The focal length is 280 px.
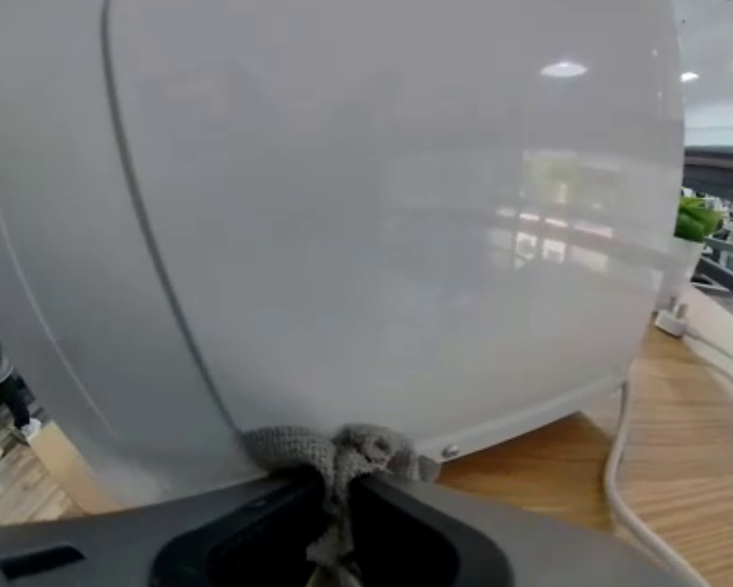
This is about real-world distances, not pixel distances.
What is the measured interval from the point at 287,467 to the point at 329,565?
4.6 centimetres

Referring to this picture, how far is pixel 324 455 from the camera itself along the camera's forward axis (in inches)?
3.59

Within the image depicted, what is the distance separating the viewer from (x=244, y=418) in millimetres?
92

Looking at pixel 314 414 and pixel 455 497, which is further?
pixel 314 414

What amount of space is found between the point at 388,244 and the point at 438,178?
0.023m

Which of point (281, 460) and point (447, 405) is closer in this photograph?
point (281, 460)

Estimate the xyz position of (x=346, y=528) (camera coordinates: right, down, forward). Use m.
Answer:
(-0.006, 0.090, 0.084)

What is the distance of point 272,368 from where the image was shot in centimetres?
9.1

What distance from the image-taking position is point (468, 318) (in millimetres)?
103

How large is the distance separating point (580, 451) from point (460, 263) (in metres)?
0.147

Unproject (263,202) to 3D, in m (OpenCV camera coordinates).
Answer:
(-0.024, -0.022, 0.062)

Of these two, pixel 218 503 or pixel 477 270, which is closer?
pixel 218 503

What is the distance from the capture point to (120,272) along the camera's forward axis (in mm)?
57

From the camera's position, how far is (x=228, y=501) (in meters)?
0.063

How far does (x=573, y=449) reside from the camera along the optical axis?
5.24 inches

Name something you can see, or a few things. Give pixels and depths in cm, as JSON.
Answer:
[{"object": "grey cloth", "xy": [342, 453], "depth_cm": 9.4}]

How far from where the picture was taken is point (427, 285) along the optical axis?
9.7cm

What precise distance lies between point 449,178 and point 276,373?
8.6 centimetres
